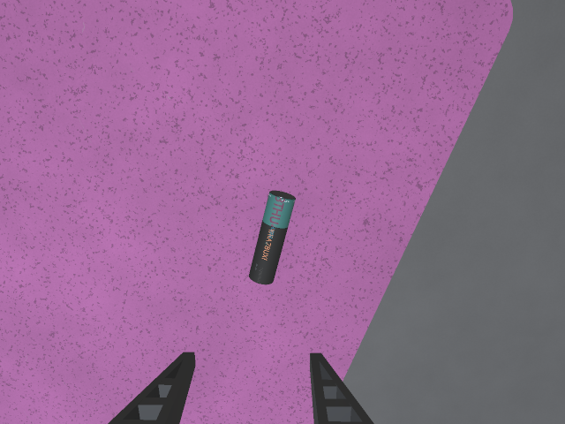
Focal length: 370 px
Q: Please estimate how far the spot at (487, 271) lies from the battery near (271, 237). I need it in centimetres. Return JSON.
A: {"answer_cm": 12.8}
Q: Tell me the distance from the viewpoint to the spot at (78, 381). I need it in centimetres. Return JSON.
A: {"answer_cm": 23.5}
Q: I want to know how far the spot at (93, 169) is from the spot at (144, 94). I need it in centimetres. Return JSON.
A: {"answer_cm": 4.9}
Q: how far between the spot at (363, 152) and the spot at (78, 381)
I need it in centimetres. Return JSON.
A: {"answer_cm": 22.7}
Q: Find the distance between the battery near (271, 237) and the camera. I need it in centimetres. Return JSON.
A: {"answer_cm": 19.1}
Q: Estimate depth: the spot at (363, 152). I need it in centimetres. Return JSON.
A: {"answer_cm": 19.3}
